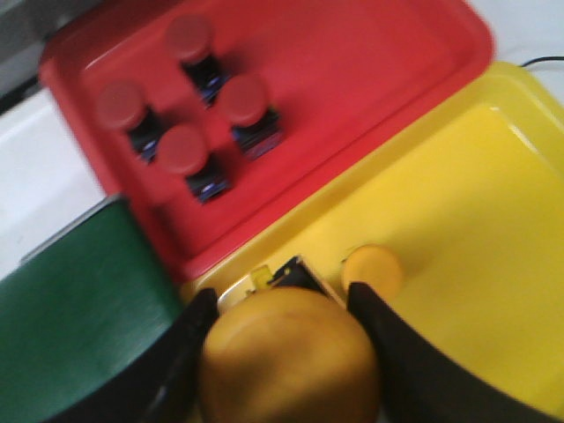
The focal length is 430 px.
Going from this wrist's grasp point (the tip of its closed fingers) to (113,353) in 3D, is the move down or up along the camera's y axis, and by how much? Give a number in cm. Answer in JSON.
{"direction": "down", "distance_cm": 6.5}

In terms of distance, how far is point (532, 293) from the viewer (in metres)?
0.33

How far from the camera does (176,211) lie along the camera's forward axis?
0.36 metres

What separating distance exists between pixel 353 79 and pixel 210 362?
338mm

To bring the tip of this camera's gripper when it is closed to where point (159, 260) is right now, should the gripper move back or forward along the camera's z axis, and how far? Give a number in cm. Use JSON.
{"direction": "forward", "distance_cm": 17.9}

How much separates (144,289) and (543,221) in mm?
301

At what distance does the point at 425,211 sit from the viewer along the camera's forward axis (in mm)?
350

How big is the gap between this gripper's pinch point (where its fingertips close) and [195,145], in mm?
204

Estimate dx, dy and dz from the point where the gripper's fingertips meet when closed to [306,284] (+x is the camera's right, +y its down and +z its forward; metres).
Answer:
(0.006, -0.006, 0.019)

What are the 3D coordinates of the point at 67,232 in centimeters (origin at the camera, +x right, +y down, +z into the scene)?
(-15.0, 2.1, 29.9)

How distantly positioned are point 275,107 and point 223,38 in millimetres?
86

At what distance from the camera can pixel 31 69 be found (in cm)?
40.1

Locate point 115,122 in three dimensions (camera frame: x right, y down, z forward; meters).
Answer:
(-0.122, -0.057, 0.311)

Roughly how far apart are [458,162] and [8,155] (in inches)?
15.72

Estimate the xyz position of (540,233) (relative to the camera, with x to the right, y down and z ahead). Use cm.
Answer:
(19.8, 2.5, 33.7)

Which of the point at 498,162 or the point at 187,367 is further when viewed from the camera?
the point at 498,162

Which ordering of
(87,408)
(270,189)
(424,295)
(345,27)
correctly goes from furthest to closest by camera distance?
(345,27)
(270,189)
(424,295)
(87,408)

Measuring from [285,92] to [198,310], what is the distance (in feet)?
1.03

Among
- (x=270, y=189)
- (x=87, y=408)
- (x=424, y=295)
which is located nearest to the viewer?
(x=87, y=408)

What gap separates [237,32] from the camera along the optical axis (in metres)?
0.40

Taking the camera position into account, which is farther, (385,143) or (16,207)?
(16,207)

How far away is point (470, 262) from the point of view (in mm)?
337

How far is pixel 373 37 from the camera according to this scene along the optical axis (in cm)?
39.2

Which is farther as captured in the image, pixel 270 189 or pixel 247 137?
pixel 270 189

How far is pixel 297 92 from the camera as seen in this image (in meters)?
0.39

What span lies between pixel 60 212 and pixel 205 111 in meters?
0.15

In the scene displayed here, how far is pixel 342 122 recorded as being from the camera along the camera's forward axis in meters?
0.37
